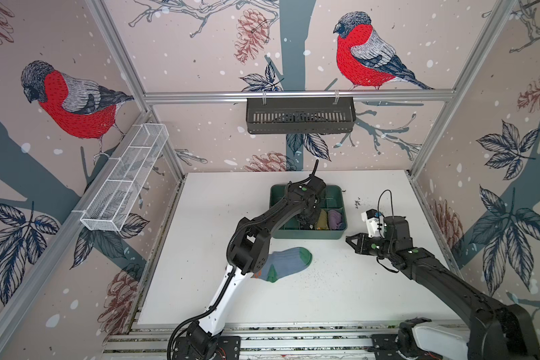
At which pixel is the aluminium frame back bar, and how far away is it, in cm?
(447, 97), 91.9 cm
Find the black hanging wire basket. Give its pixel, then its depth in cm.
(274, 118), 107.3 cm
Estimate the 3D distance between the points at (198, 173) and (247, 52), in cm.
63.7
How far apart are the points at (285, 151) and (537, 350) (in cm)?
99.4
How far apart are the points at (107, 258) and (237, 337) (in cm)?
48.3
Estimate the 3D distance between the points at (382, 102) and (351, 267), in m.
0.667
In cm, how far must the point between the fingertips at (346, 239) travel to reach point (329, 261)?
13.1
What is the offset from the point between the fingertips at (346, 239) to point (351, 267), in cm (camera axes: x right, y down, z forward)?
3.4, 11.5, 6.0
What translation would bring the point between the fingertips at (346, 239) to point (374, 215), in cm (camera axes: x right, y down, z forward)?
7.2, -9.2, -7.4
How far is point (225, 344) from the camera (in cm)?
74.7
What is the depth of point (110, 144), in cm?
79.9
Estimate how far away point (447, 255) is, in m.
0.995
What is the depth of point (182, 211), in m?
1.093
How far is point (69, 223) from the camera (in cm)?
61.5
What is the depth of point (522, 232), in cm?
68.1
